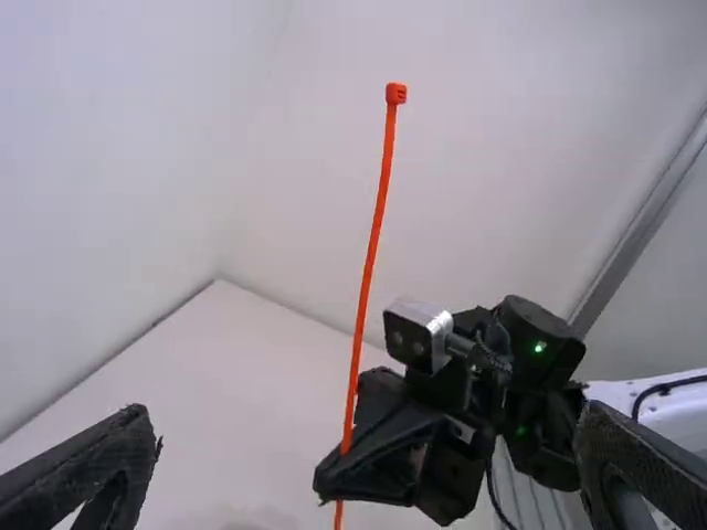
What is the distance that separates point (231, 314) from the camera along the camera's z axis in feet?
3.05

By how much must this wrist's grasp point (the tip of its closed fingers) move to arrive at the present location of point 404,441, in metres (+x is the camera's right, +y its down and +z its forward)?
(0.025, 0.069, 0.165)

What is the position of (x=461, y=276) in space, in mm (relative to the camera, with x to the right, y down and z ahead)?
(218, 16, 960)

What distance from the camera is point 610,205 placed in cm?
86.6

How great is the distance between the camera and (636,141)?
82.1 centimetres

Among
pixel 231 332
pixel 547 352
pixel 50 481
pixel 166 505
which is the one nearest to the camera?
pixel 50 481

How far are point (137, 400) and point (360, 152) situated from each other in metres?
0.61

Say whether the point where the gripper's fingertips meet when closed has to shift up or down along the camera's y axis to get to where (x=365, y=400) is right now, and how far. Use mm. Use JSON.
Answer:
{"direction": "down", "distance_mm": 56}

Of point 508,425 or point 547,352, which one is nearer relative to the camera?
point 547,352

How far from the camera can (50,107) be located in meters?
0.42

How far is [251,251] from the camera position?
40.28 inches

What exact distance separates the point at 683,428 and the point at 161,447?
23.33 inches

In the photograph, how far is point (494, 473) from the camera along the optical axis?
741 millimetres

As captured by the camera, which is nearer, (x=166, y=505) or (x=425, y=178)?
(x=166, y=505)

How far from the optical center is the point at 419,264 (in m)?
0.97

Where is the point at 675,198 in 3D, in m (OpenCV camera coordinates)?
(0.604, -0.137, 0.825)

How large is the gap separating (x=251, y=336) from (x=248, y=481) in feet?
1.13

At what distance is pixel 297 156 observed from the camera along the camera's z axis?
3.062 feet

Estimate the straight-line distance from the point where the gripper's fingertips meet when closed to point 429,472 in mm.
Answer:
213

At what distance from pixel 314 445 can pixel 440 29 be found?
78.1 cm

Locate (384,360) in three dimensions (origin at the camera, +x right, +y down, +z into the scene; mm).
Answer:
(51, 211, 998)

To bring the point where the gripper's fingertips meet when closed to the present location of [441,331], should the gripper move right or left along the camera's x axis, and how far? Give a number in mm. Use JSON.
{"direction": "right", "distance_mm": 48}

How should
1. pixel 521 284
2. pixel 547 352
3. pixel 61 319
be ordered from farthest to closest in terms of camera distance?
pixel 521 284, pixel 61 319, pixel 547 352

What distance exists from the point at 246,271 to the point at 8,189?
64.2 centimetres

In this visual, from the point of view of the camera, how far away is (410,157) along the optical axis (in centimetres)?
89.7

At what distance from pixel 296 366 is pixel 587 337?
64.6 cm
